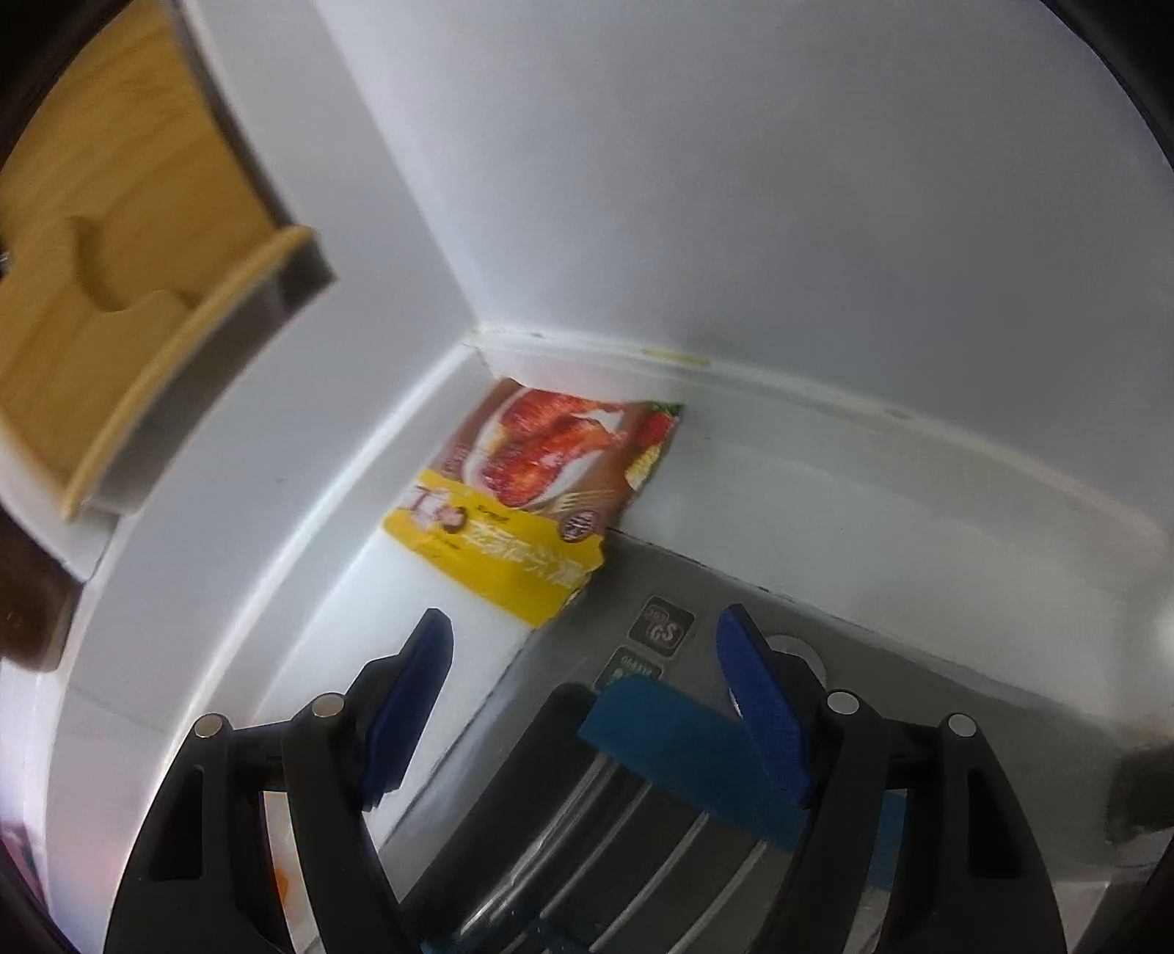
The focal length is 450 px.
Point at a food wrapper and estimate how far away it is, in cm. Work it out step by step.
Position in the image: (515, 505)
Edge pixels: (463, 583), (591, 400)
Apparent size = sqrt((591 - 463)**2 + (583 - 400)**2) = 223 px
Actual size ~ 12.0 cm
Depth = focal length * actual size / apparent size = 450 * 12.0 / 223 = 24.2 cm
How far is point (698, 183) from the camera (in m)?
0.126
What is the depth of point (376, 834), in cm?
14.9
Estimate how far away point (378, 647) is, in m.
0.207
